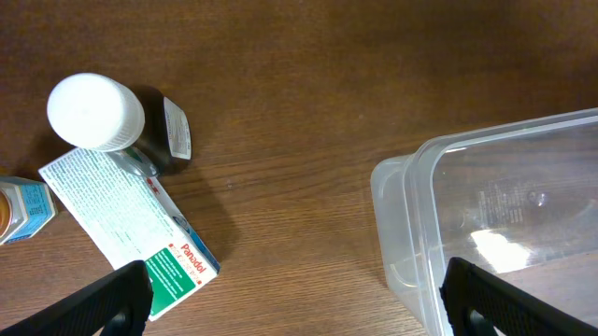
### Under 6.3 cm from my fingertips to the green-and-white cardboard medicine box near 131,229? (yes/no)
no

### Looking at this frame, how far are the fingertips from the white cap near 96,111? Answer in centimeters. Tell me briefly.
9.9 cm, roughly.

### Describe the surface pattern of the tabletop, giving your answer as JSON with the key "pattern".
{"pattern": "wood grain"}

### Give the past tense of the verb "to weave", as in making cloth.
Wove

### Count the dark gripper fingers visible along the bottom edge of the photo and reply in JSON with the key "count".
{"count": 2}

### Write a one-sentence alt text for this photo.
A robot gripper hovers over a brown wooden surface with a white-capped bottle and small boxes on the left and a pale plastic bin on the right.

